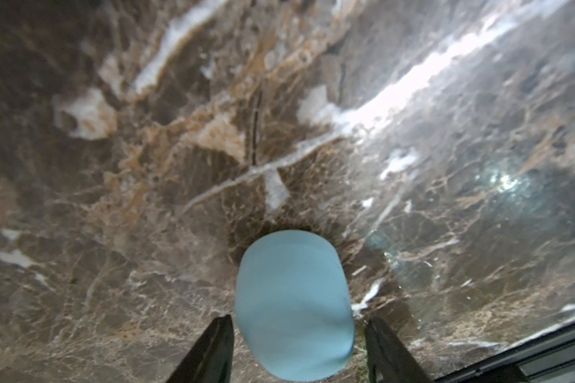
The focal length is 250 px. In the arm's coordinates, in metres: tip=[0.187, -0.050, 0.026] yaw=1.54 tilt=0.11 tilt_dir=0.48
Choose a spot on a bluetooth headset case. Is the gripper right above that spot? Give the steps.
Bluetooth headset case: pixel (292, 274)
Going straight down, the gripper lands at: (295, 285)
Error right in the picture: about -0.001 m
Error up in the picture: about 0.030 m
Picture right, in the arm's axes = (cos(yaw), sin(yaw)) = (cos(1.54), sin(1.54)) = (0.031, 1.000)
Picture up, in the arm's axes = (-sin(yaw), cos(yaw)) = (-1.000, 0.031)
Move = error right * picture right + error up * picture up = -0.001 * (0.031, 1.000) + 0.030 * (-1.000, 0.031) = (-0.030, 0.000) m
Target = tip + move = (0.187, -0.050) + (-0.030, 0.000) = (0.157, -0.050) m
Length of the move = sqrt((-0.030)^2 + 0.000^2) = 0.030 m
Lined up (within 0.02 m)? 0.030 >= 0.02, so no
